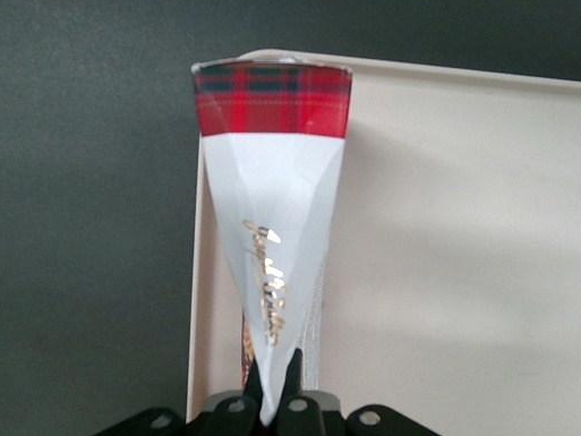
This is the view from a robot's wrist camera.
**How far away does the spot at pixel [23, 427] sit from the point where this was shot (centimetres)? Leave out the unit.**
25.2

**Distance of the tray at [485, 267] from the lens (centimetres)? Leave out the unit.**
23.7

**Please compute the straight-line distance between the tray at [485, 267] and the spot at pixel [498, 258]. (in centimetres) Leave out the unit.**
0.9

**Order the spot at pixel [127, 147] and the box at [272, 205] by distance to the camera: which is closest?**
box at [272, 205]

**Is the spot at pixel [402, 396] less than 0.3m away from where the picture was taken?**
yes

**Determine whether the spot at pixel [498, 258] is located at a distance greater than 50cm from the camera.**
no

